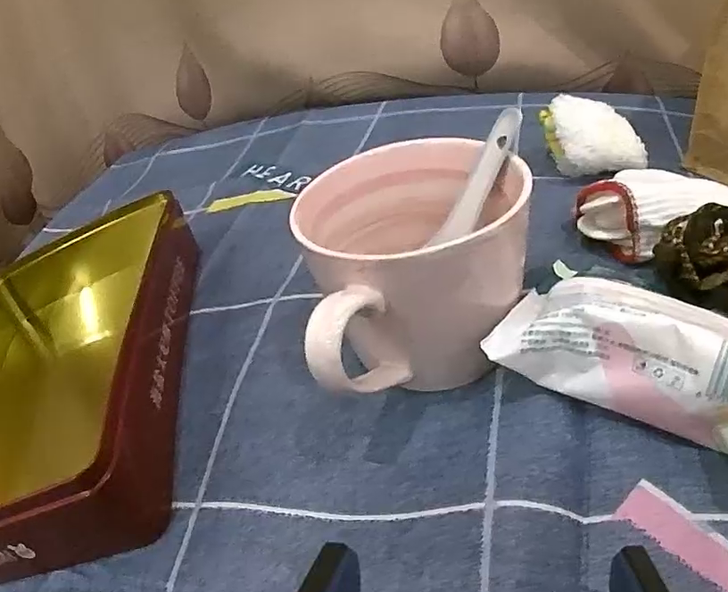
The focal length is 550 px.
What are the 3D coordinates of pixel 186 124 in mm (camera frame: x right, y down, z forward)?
(-204, -197, 578)

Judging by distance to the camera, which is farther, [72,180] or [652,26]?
[72,180]

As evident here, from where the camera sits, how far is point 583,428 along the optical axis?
193 mm

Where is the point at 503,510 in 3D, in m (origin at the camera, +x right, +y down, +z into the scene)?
(0.046, 0.072, 0.169)

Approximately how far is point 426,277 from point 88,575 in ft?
0.634

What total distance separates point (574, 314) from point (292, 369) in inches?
5.35

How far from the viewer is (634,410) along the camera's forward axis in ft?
0.594

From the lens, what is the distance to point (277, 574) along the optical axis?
0.594ft

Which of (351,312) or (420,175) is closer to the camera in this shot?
(351,312)

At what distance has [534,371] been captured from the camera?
0.652ft

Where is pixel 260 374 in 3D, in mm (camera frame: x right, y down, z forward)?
(-52, 37, 265)

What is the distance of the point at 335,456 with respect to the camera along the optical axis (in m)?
0.216

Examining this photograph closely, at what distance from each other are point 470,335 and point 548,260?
0.098 metres

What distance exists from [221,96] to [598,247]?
427 millimetres

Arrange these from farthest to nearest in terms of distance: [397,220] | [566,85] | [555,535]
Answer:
[566,85], [397,220], [555,535]

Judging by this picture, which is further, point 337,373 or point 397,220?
point 397,220

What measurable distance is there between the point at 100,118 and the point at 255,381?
1.680ft

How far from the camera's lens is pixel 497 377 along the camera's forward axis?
22.7 centimetres

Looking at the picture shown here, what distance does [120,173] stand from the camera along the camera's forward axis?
1.831ft

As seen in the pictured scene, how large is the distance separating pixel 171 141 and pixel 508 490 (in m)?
0.550

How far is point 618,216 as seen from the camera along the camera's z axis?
25.8 centimetres

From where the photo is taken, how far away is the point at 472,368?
223 mm

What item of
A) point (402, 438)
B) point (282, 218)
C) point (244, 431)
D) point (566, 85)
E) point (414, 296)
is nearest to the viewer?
point (414, 296)
